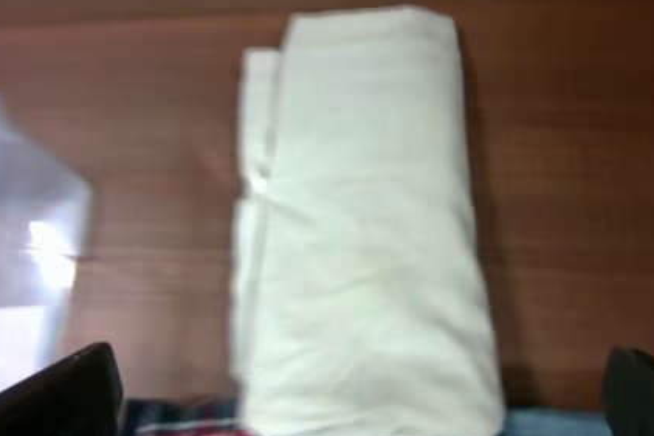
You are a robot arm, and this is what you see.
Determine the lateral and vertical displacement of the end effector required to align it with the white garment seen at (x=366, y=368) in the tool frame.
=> 0.6 centimetres to the left, 16.9 centimetres down
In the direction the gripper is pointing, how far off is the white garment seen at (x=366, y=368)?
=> 17.3 centimetres
